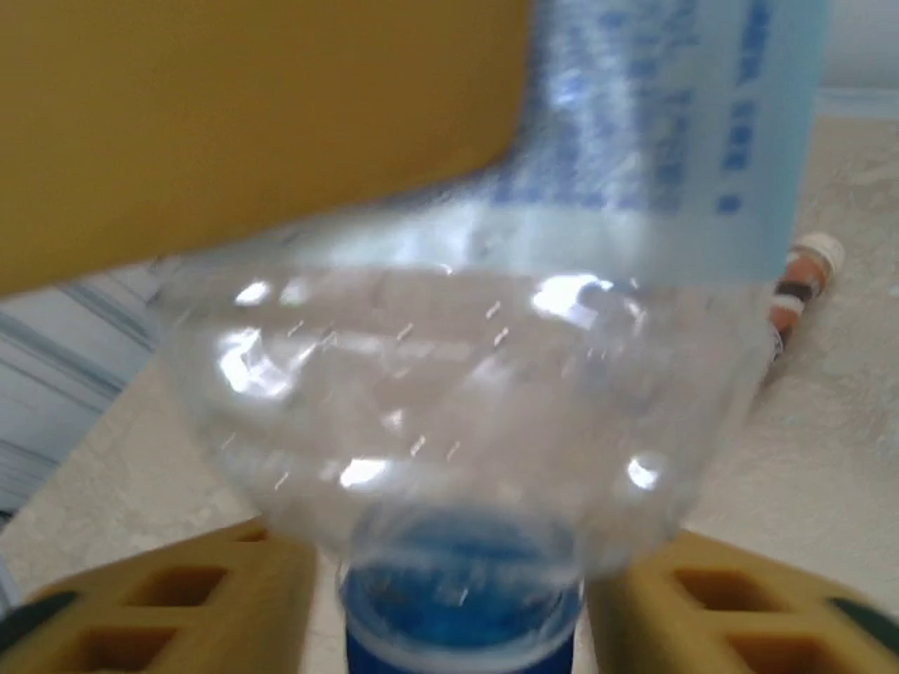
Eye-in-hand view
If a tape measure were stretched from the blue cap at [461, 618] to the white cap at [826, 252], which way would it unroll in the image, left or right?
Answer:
Right
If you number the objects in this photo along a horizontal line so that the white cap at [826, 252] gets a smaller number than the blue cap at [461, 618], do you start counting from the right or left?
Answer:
Right
